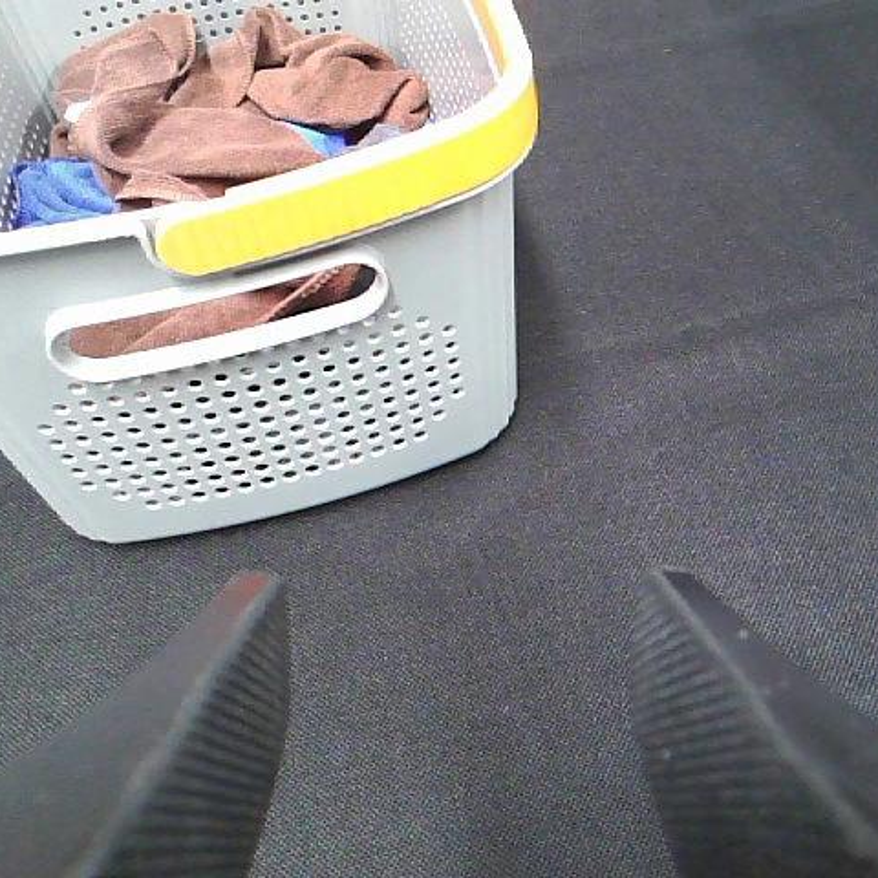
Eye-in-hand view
- the black table cover @ (752, 366) side-to-side offset from the jaws: right 15.9 cm
- claw alignment to the towel @ (194, 128): left 12.9 cm; up 3.6 cm
- the towel @ (194, 128) forward offset from the fingertips along the gripper's pointing direction: 38.8 cm
- sideways offset of the grey perforated basket @ (278, 421) from fingertips: left 7.0 cm
